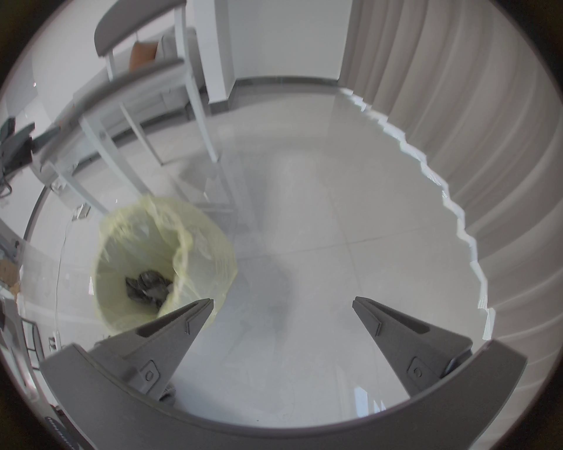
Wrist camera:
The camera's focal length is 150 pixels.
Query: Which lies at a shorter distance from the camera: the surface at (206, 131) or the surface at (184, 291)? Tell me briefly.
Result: Closer: the surface at (184, 291)
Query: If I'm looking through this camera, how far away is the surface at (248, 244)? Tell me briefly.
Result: The camera is 44.7cm from the surface at (248, 244).
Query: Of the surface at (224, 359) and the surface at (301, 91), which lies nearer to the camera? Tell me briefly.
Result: It looks like the surface at (224, 359) is nearer.
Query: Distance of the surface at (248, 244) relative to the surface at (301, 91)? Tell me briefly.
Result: That's roughly 151.4cm.
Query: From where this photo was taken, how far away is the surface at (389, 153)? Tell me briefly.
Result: About 69.3cm from the camera.
